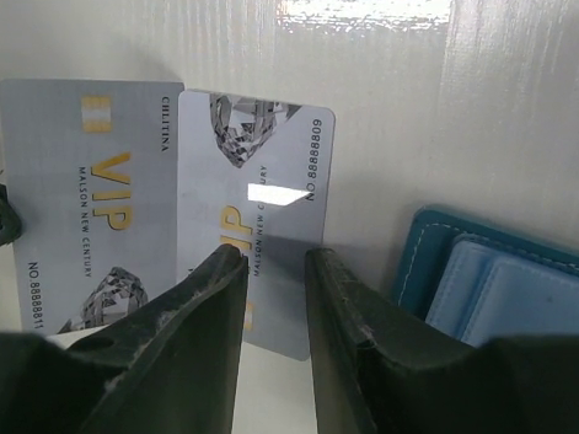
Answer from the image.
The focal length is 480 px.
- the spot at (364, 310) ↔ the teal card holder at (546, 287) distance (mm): 52
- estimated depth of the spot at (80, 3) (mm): 165
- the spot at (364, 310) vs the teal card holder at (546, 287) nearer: spot at (364, 310)
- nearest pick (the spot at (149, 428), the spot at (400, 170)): spot at (149, 428)
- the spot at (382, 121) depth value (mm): 132
